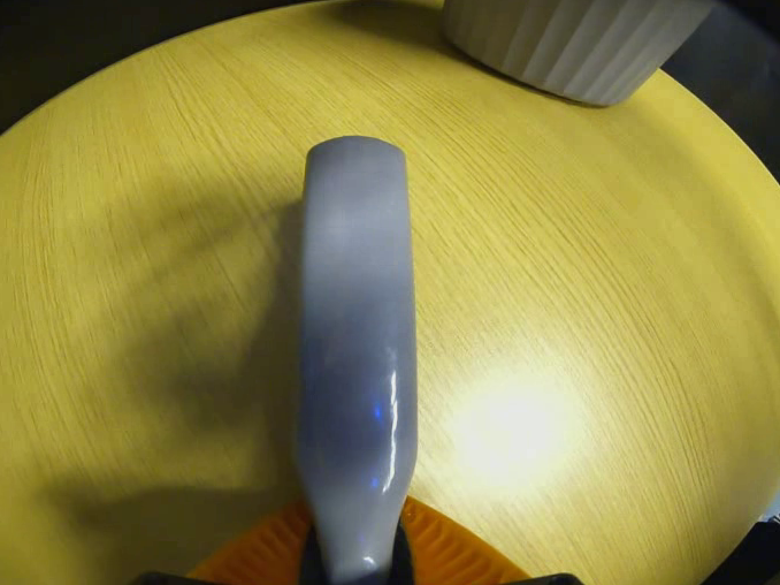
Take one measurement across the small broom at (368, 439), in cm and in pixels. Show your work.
Real span: about 3.5 cm
Edge pixels: (297, 439), (417, 439)
Span in pixels = 417 - 297 = 120 px
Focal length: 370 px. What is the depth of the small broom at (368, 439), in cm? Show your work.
Distance from the camera = focal length * real span / span in pixels = 370 * 3.5 / 120 = 10.8 cm
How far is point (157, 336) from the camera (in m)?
0.153
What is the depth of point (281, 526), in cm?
10.7
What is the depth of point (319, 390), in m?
0.103
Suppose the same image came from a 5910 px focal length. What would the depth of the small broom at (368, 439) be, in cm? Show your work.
Distance from the camera = focal length * real span / span in pixels = 5910 * 3.5 / 120 = 172.4 cm
